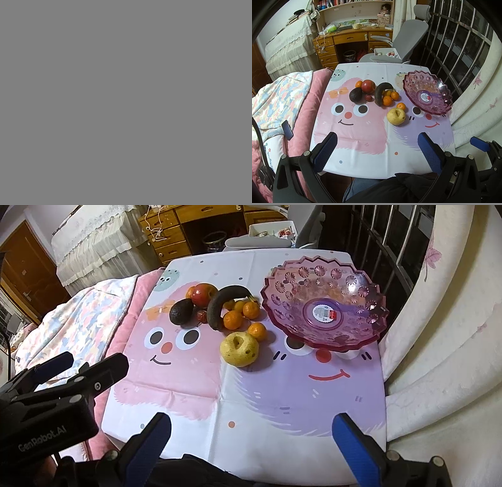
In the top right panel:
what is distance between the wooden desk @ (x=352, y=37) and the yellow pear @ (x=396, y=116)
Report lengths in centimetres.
It comes to 124.6 centimetres.
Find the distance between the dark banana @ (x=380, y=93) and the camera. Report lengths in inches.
Its depth is about 15.8 inches.
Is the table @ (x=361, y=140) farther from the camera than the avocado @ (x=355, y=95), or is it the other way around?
The avocado is deeper.
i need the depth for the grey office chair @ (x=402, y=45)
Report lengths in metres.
I'd say 0.731 metres.
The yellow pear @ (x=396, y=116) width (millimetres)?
Just about 72 millimetres.
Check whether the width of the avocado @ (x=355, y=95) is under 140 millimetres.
yes
